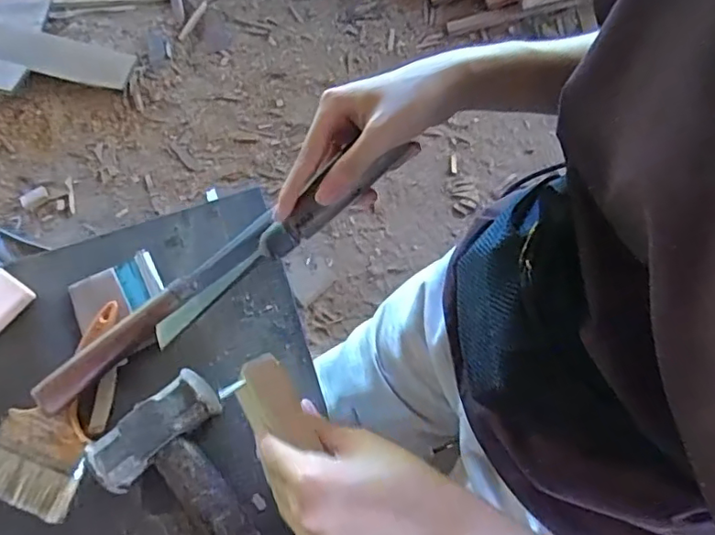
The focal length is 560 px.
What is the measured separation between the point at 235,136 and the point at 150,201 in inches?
11.33

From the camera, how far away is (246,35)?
1.67 m

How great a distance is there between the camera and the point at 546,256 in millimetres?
403

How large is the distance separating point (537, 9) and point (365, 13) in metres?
0.49

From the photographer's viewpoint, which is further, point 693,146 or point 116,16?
point 116,16

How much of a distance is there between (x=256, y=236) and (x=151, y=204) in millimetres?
1027

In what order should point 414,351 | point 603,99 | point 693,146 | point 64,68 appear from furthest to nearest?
1. point 64,68
2. point 414,351
3. point 603,99
4. point 693,146

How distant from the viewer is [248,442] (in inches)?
19.79

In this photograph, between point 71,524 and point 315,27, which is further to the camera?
point 315,27

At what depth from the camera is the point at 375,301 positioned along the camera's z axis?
1339 millimetres

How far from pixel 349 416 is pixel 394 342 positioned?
0.314 feet

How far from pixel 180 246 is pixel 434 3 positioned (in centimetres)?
137.8

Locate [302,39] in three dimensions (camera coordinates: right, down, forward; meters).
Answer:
(-0.157, -0.657, 1.614)

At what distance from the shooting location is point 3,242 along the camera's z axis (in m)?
1.44

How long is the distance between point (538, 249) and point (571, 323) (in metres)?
0.06

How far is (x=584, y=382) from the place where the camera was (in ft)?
1.34

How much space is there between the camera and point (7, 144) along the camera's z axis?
5.204 ft

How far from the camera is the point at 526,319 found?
0.43m

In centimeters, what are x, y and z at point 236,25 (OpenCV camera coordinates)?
(-36.3, -73.0, 168.5)

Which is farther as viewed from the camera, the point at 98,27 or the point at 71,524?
the point at 98,27

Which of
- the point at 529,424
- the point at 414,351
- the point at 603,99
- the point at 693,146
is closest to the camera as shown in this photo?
the point at 693,146

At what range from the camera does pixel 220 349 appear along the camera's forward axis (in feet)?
1.76

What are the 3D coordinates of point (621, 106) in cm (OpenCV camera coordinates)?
(14.4, -8.8, 30.5)
